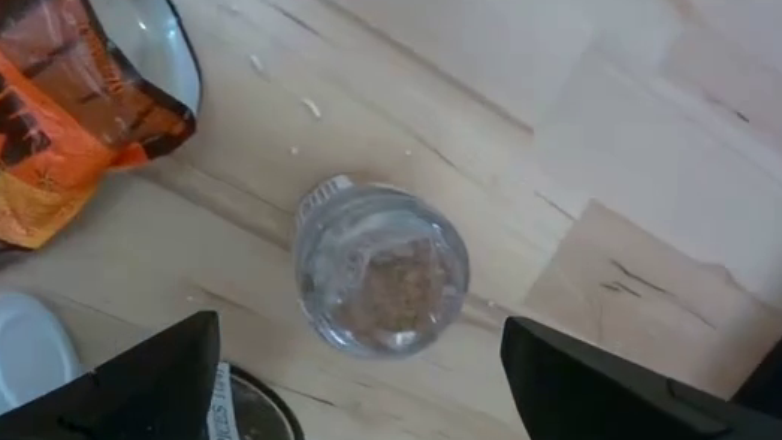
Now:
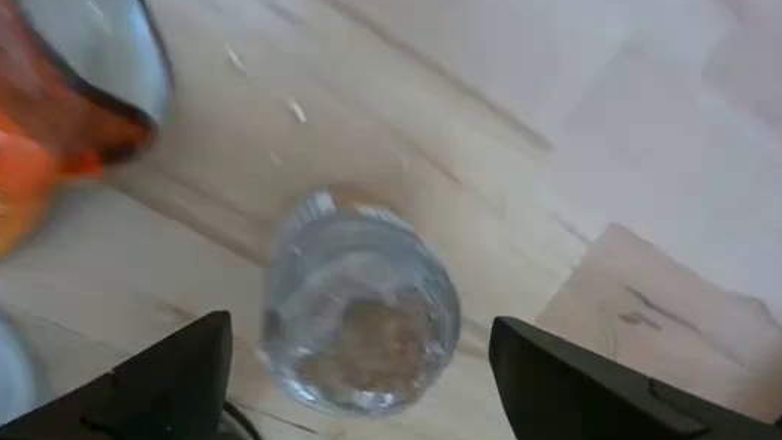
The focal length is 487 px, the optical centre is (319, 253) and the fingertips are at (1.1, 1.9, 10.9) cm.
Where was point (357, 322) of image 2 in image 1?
[382, 272]
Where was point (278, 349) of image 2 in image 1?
[316, 301]
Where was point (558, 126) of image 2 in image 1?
[540, 115]
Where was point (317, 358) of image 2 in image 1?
[350, 306]
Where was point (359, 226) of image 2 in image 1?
[378, 194]
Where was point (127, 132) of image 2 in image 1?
[175, 126]
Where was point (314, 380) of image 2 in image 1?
[348, 326]
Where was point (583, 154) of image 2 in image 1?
[563, 139]
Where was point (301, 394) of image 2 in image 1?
[336, 340]
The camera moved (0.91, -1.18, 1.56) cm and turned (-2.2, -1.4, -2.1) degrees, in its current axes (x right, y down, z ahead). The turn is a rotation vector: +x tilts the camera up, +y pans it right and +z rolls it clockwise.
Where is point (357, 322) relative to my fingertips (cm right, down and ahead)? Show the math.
Match in image 1: (382, 272)
Lens distortion: small
Without the rotation = (382, 272) rotated by (2.2, 1.4, 2.1) degrees = (394, 256)
Disparity in y = 256 - 322 = -66 px
Pixels from centre = 256 - 253 = 3 px
Depth = (focal length * move down - pixels from centre * move ahead) / disparity = (487 * (-1.18) - 3 * 1.56) / (-66) = (-574.66 - 4.68) / (-66) = -579.34 / (-66) = 8.8 cm
Right of the camera = (x - centre x) * depth / focal length = (357 - 319) * 8.8 / 487 = 0.7 cm
Down from the camera = (y - centre y) * depth / focal length = (322 - 253) * 8.8 / 487 = 1.2 cm
Offset = (right, down, depth) - fingertips = (0.7, 1.2, 8.8) - (1.1, 1.9, 10.9) = (-0.4, -0.7, -2.1) cm
Between the fingers? maybe
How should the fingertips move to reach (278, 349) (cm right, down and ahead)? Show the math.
Match in image 1: (316, 301)
Lens distortion: small
Without the rotation = (316, 301) rotated by (2.2, 1.4, 2.1) degrees = (326, 282)
Disparity in y = 282 - 349 = -67 px
Pixels from centre = 282 - 253 = 29 px
Depth = (focal length * move down - pixels from centre * move ahead) / disparity = (487 * (-1.18) - 29 * 1.56) / (-67) = (-574.66 - 45.24) / (-67) = -619.9 / (-67) = 9.3 cm
Right of the camera = (x - centre x) * depth / focal length = (278 - 319) * 9.3 / 487 = -0.8 cm
Down from the camera = (y - centre y) * depth / focal length = (349 - 253) * 9.3 / 487 = 1.8 cm
Offset = (right, down, depth) - fingertips = (-0.8, 1.8, 9.3) - (1.1, 1.9, 10.9) = (-1.9, -0.1, -1.6) cm
Between the fingers? yes
